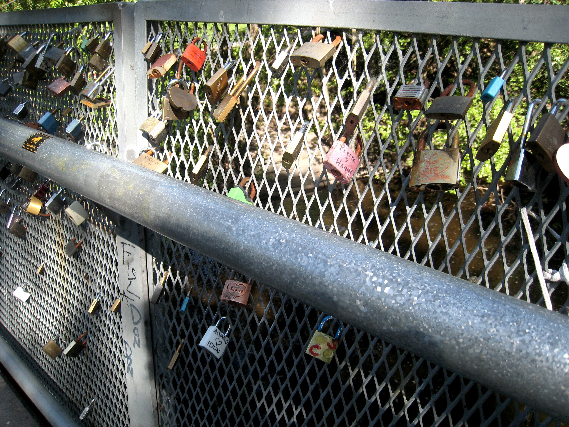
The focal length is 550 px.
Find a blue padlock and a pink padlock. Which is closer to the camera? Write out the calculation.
Blue padlock: at (493, 87), depth ≈ 55.5 cm
Pink padlock: at (344, 159), depth ≈ 65.5 cm
Depths: 55.5 < 65.5
Answer: blue padlock
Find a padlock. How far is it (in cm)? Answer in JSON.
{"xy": [523, 158], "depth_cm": 54.1}
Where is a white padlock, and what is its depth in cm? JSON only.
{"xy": [215, 340], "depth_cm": 82.7}
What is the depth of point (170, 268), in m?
0.892
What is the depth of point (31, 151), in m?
0.667
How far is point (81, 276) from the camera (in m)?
1.102
